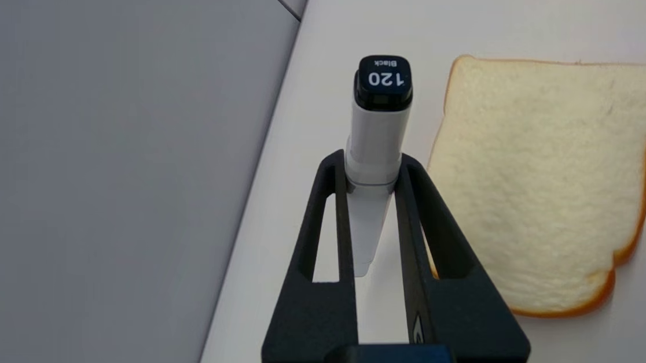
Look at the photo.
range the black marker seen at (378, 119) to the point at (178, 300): 0.263 metres.
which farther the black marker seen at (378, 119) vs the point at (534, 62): The point at (534, 62).
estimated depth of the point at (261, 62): 0.333 metres.
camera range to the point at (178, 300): 0.299 metres.
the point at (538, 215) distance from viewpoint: 0.185 metres.
